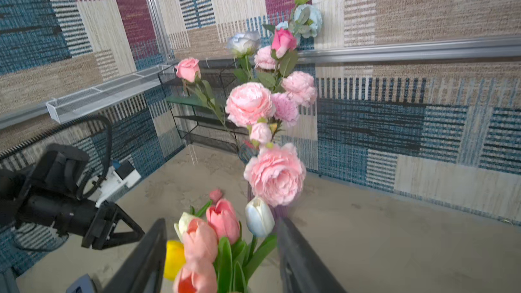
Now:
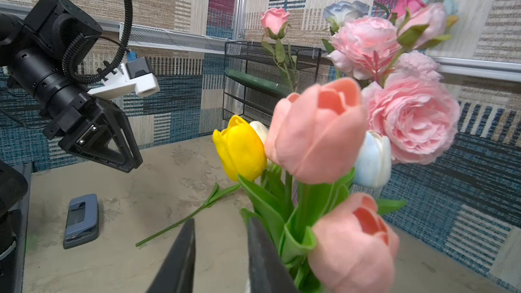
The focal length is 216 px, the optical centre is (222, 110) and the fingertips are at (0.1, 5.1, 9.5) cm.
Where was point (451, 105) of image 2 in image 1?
[297, 165]
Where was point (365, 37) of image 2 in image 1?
[244, 108]
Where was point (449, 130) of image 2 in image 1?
[297, 182]
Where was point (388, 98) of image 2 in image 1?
[260, 172]
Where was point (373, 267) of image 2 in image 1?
out of view
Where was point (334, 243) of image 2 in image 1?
out of view
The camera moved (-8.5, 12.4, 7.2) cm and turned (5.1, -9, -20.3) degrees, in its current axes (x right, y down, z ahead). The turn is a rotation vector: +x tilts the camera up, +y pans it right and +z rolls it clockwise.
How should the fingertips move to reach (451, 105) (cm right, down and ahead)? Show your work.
In image 1: (297, 165)
Lens distortion: small
Corrected for the turn = (297, 165) rotated by (-5.1, 9, 20.3) degrees = (310, 221)
Parallax in x = 310 − 451 = -141 px
Pixels from centre = 310 − 222 = 88 px
Depth = (focal length × move right − pixels from centre × move ahead) / parallax = (216 × (-8.5) − 88 × 7.2) / (-141) = (-1836 − 633.6) / (-141) = -2469.6 / (-141) = 17.5 cm
Right of the camera = (x − centre x) × depth / focal length = (451 − 222) × 17.5 / 216 = 18.6 cm
Down from the camera = (y − centre y) × depth / focal length = (105 − 110) × 17.5 / 216 = -0.4 cm
From the fingertips = (right, down, depth) − fingertips = (18.6, -0.4, 17.5) − (0.1, 5.1, 9.5) = (18.5, -5.5, 8.0) cm
If I closed now, would that point be between the fingertips? no
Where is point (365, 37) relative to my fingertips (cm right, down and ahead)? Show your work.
In image 1: (244, 108)
Lens distortion: small
Corrected for the turn = (244, 108) rotated by (-5.1, 9, 20.3) degrees = (274, 141)
Parallax in y = 141 − 37 = 104 px
Pixels from centre = 141 − 110 = 31 px
Depth = (focal length × move down − pixels from centre × move ahead) / parallax = (216 × 12.4 − 31 × 7.2) / 104 = (2678.4 − 223.2) / 104 = 2455.2 / 104 = 23.6 cm
Right of the camera ≈ 15.6 cm
Down from the camera ≈ -7.4 cm
From the fingertips = (right, down, depth) − fingertips = (15.6, -7.4, 23.6) − (0.1, 5.1, 9.5) = (15.5, -12.5, 14.1) cm
If I closed now, would that point be between the fingertips? no
